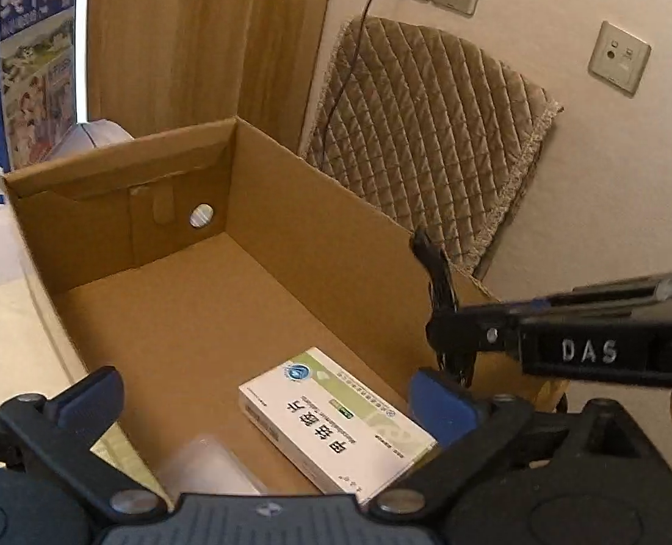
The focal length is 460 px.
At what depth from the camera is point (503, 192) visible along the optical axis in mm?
669

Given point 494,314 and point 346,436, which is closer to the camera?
point 494,314

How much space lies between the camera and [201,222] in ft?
1.401

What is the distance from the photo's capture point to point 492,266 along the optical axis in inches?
32.42

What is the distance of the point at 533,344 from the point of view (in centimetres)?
14.4

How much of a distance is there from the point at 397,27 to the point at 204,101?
1.197 feet

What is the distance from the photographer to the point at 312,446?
264 mm

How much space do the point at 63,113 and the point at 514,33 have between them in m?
0.696

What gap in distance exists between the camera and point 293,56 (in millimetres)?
841

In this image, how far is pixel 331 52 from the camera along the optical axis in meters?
0.793

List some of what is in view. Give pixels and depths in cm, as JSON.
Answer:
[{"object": "white medicine box", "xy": [339, 422], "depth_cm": 28.3}, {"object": "open brown cardboard box", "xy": [121, 160], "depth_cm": 31.1}]

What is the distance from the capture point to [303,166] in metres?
0.344

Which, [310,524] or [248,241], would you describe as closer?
[310,524]

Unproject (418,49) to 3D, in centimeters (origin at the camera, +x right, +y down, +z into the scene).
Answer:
(14.9, -37.2, 69.5)

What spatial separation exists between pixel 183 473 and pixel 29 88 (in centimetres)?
43.7

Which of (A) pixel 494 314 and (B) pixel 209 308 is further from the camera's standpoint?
(B) pixel 209 308

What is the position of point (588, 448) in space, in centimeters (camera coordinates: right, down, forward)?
(5.3, 3.6, 7.8)

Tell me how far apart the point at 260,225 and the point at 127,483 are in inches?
14.29
